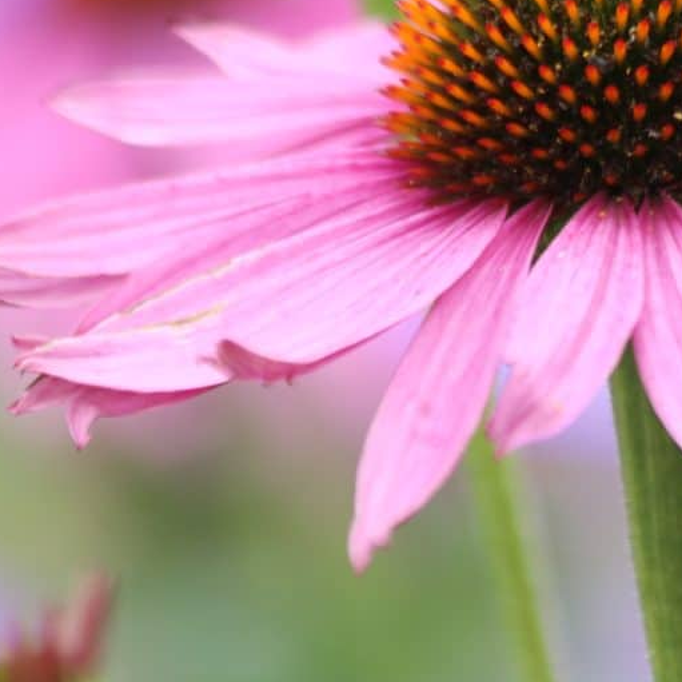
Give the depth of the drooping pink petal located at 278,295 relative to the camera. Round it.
Seen from the camera, the drooping pink petal located at 278,295 lies at a depth of 20 cm.

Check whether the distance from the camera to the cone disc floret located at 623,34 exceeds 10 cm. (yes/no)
Yes.

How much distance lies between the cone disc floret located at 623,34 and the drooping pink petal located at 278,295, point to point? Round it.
The Euclidean distance from the cone disc floret located at 623,34 to the drooping pink petal located at 278,295 measures 3 cm.

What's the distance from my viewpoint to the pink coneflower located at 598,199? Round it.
From where the picture was taken, the pink coneflower located at 598,199 is about 21 cm away.

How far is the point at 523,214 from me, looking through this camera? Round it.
The point at 523,214 is at a depth of 21 cm.

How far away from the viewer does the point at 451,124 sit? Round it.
Measured from the camera, the point at 451,124 is 21 cm away.

